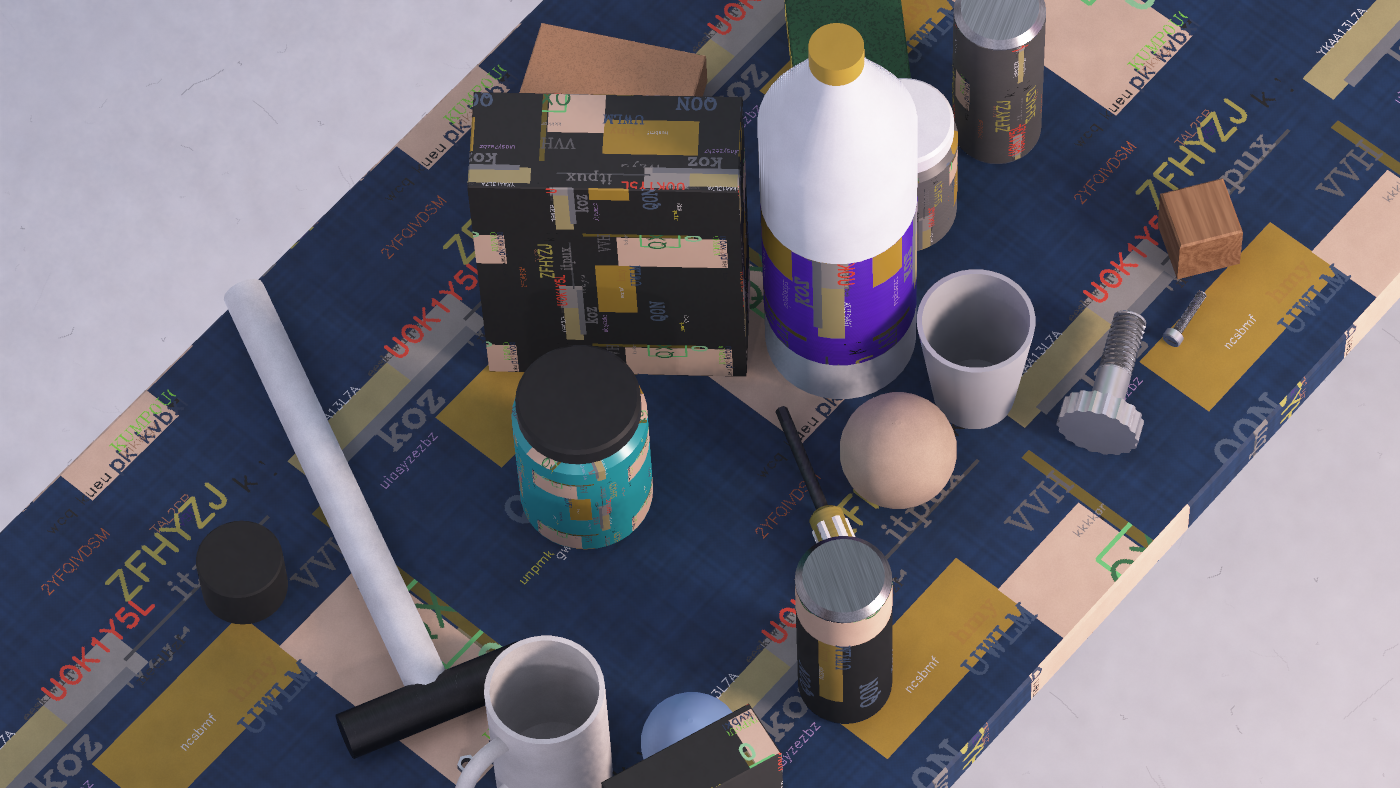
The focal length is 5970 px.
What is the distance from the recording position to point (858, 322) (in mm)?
3374

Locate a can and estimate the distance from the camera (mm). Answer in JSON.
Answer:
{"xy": [998, 77], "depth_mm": 3435}

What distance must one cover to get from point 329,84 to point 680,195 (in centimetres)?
109.3

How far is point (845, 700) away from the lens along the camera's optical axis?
10.885 feet

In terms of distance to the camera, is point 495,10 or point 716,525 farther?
point 495,10

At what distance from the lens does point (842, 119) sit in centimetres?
322.2

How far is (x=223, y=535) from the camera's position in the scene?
11.082 ft

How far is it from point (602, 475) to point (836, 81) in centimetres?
27.8

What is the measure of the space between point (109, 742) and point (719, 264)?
1.430 ft

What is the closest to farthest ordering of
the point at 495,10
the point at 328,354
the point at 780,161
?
the point at 780,161
the point at 328,354
the point at 495,10

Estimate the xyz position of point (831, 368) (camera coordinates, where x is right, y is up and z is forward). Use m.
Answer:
(0.075, 0.015, 3.419)

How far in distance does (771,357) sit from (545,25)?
0.253 m

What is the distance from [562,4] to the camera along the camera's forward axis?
3.586 metres

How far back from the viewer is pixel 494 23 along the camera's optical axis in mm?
4359

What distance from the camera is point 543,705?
3.330 meters

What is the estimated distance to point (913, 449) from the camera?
11.029ft

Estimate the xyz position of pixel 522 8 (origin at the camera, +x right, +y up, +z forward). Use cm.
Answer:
(-13.0, 28.2, 436.5)

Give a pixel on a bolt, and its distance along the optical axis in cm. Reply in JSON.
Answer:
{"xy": [1184, 320], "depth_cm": 345.9}
